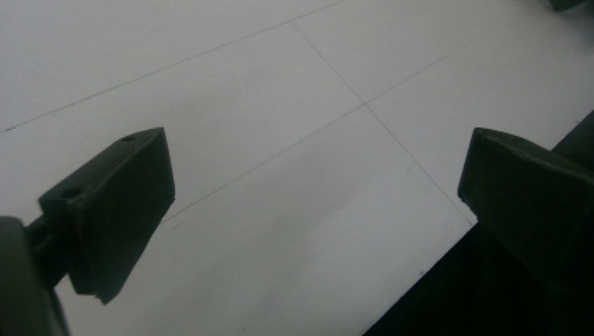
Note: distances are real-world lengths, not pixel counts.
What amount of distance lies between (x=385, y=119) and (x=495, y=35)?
16.1 centimetres

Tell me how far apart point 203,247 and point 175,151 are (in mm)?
59

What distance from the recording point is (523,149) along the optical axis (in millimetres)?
74

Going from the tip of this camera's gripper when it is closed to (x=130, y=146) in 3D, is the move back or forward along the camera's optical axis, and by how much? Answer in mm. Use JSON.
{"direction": "back", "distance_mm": 32}

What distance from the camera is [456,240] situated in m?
0.19

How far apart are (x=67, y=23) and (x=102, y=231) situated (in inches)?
8.39

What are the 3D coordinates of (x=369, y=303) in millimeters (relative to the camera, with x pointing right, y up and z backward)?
(38, -72, -161)

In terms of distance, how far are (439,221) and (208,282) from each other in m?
0.14

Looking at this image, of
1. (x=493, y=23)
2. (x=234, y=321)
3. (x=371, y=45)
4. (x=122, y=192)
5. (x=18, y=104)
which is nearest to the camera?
(x=122, y=192)

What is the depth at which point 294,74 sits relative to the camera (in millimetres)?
219

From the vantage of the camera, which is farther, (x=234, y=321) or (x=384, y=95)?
(x=384, y=95)

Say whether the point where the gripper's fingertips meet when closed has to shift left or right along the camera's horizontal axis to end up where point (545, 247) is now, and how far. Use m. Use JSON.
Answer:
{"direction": "right", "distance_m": 0.050}

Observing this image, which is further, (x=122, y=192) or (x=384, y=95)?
(x=384, y=95)

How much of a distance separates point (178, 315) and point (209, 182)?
0.07 meters

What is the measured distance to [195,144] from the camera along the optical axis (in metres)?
0.18

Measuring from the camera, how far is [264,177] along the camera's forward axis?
18.1 cm

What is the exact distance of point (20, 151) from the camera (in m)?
0.16

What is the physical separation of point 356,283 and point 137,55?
0.654 ft

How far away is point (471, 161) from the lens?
88 mm

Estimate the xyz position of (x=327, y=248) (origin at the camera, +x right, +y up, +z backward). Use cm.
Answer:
(1.7, -4.5, -17.0)

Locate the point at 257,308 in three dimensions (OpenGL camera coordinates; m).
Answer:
(-0.020, -0.070, -0.151)

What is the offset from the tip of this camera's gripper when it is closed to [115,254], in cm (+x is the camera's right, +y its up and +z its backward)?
(-4.4, -2.3, 4.2)

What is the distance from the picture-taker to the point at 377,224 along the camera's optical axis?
7.15 inches

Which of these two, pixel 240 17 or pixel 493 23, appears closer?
pixel 240 17

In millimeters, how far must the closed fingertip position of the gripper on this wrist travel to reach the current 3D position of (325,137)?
96

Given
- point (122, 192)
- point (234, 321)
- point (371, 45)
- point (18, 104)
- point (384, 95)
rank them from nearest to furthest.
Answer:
point (122, 192) < point (234, 321) < point (18, 104) < point (384, 95) < point (371, 45)

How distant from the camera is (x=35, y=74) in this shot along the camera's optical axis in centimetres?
18.3
